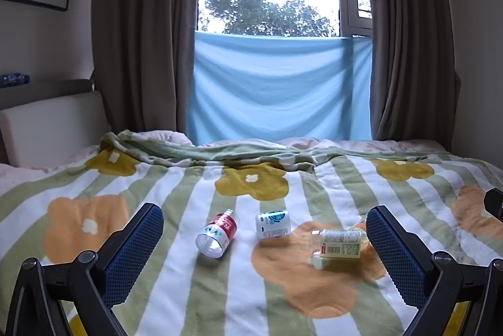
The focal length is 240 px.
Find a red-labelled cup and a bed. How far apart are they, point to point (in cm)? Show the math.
Red-labelled cup: at (217, 235), depth ≈ 48.7 cm
Bed: at (286, 328), depth ≈ 30.5 cm
Difference in the image plane ≈ 17.1 cm
Depth difference = 48.7 - 30.5 = 18.2 cm
Total distance = sqrt(difference in the image plane^2 + depth difference^2) = sqrt(17.1^2 + 18.2^2) = 25.0 cm
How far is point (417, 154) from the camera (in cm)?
97.9
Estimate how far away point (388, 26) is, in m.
1.193
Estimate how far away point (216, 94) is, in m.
1.343
